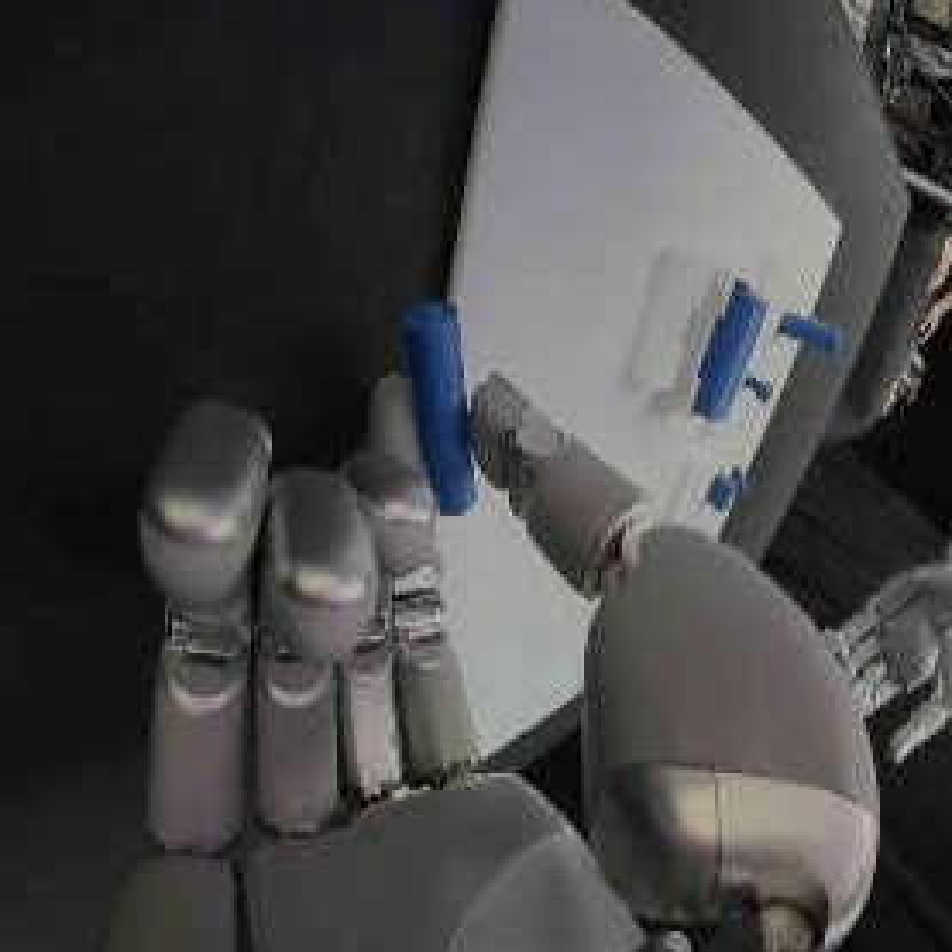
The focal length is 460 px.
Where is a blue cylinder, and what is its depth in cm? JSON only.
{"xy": [445, 465], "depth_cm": 13.5}
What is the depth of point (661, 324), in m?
0.20
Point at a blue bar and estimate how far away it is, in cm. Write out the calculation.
Location: (726, 359)
Opposite edges: (704, 418), (752, 290)
Apparent size = sqrt((752 - 704)^2 + (418 - 290)^2) = 137 px
Real size ≈ 5.9 cm
Depth = focal length * real size / apparent size = 460 * 5.9 / 137 = 19.8 cm
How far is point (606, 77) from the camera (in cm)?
12.3
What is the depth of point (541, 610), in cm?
27.3
